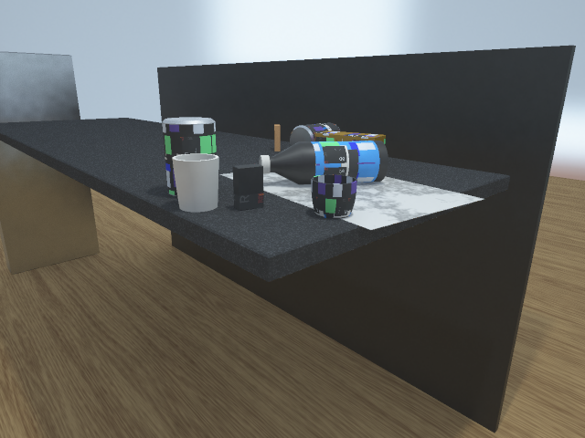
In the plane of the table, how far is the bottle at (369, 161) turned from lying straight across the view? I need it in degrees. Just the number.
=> 13
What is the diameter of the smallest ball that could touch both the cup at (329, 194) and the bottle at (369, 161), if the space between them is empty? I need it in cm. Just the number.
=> 11
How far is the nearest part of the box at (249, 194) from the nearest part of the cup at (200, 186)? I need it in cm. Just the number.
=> 2
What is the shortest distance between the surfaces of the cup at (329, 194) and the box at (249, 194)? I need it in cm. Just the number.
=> 7
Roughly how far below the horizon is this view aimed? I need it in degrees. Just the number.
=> 18
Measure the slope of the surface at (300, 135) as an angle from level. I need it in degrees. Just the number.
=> 90
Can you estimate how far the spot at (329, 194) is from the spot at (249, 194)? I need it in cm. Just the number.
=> 11
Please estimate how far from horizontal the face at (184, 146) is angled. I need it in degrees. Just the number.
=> 90
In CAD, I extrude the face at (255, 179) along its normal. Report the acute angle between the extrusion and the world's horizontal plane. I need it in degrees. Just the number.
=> 0
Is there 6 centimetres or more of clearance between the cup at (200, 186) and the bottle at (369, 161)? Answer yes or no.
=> yes
